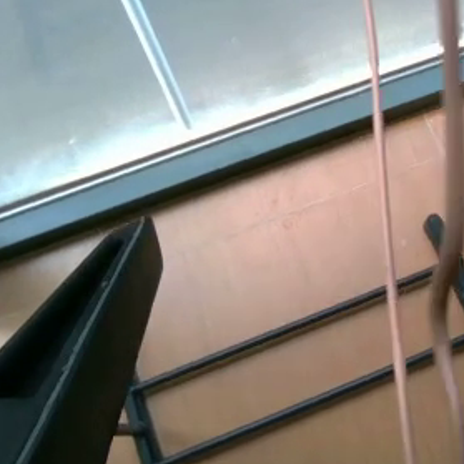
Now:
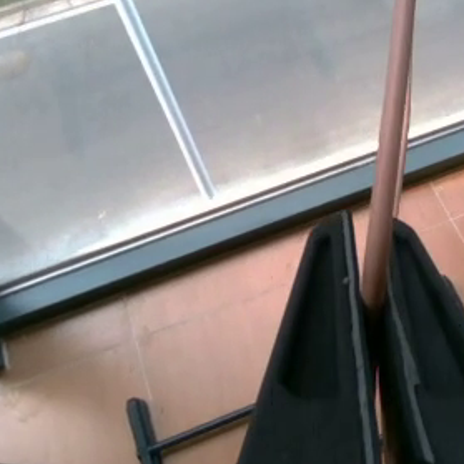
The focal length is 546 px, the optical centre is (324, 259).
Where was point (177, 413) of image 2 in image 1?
[159, 353]
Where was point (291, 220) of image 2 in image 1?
[276, 153]
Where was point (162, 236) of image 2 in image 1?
[138, 169]
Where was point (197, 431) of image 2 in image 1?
[179, 371]
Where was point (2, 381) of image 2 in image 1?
out of view
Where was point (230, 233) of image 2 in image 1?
[211, 166]
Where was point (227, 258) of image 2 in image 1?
[208, 192]
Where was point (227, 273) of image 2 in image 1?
[208, 208]
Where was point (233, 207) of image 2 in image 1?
[213, 138]
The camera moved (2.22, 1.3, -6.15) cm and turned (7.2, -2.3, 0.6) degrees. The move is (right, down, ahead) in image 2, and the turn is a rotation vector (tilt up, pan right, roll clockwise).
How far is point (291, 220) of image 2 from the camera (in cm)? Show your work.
In image 1: (276, 153)
Lens distortion: small
With the camera's turn undone = (276, 153) rotated by (-7.2, 2.3, -0.6) degrees = (298, 223)
Shift in x = 298 - 291 = 7 px, too small to triangulate
Estimated depth ≈ 166.9 cm
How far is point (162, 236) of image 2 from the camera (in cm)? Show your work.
In image 1: (138, 169)
Lens distortion: small
With the camera's turn undone = (138, 169) rotated by (-7.2, 2.3, -0.6) degrees = (164, 241)
Shift in y = 241 - 236 = 5 px, too small to triangulate
Estimated depth ≈ 165.2 cm
